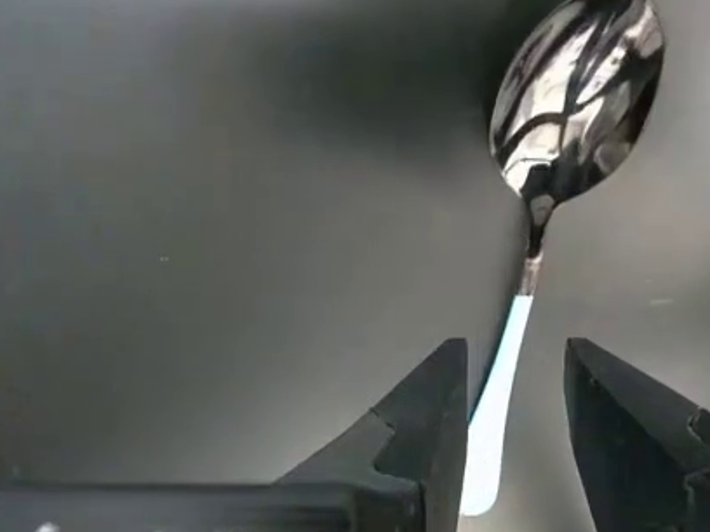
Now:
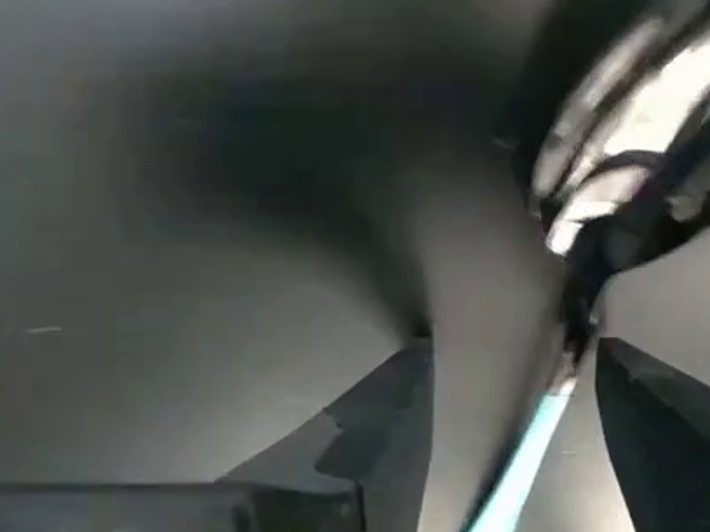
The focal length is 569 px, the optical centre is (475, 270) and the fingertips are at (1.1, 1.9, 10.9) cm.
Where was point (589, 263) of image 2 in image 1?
[539, 192]
